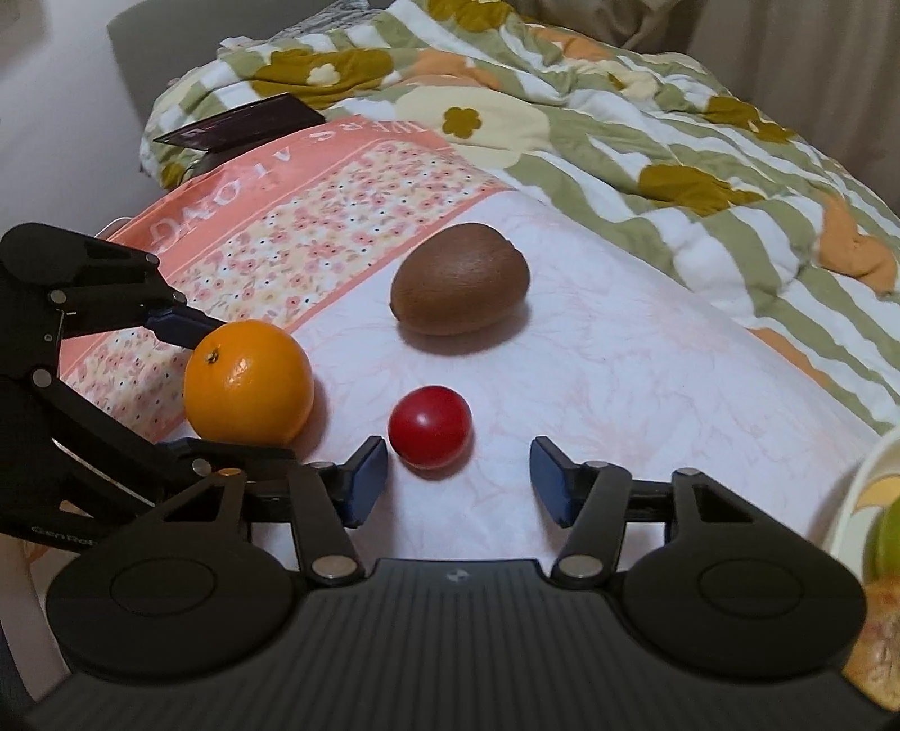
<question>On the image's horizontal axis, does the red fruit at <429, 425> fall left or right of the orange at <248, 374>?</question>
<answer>right</answer>
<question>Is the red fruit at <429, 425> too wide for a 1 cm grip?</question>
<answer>Yes.</answer>
